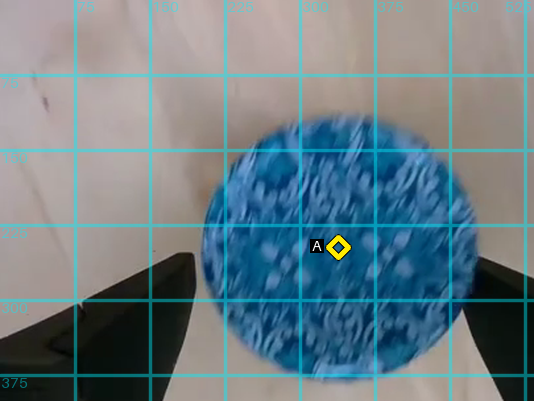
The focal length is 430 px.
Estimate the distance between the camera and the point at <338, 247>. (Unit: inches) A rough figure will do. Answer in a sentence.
The point at <338, 247> sits about 4 in away.

